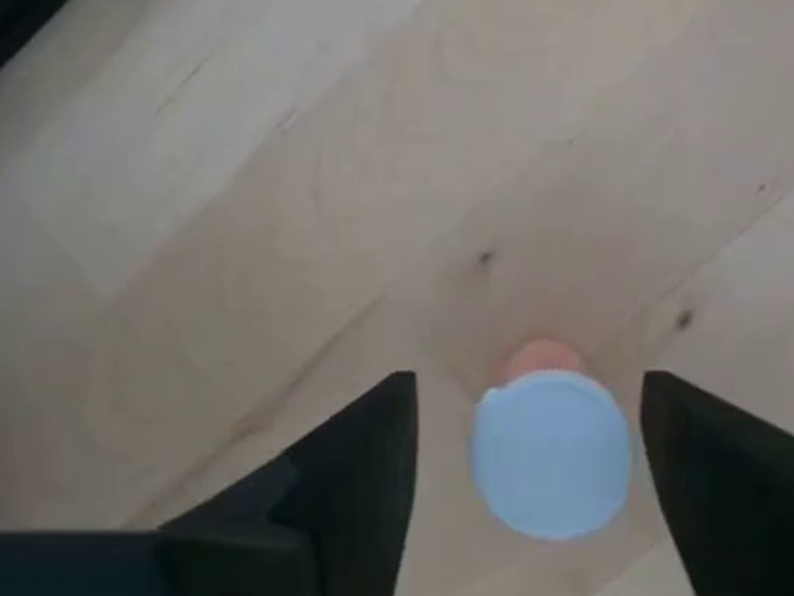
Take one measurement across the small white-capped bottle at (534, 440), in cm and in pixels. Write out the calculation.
Physical size ≈ 2.4 cm
Edges: (473, 440), (628, 440)
Size in the image = 628 - 473 = 155 px
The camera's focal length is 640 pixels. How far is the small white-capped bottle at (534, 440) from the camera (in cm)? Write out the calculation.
Depth = focal length × physical size / size in the image = 640 × 2.4 / 155 = 9.9 cm
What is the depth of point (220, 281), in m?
0.165
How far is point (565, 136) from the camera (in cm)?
15.5
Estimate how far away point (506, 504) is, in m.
0.099
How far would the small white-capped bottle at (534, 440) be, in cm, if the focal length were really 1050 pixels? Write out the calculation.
Depth = focal length × physical size / size in the image = 1050 × 2.4 / 155 = 16.3 cm
